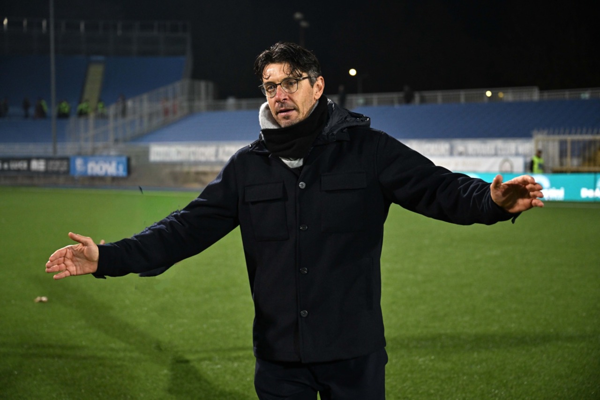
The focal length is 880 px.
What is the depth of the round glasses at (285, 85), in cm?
255.8
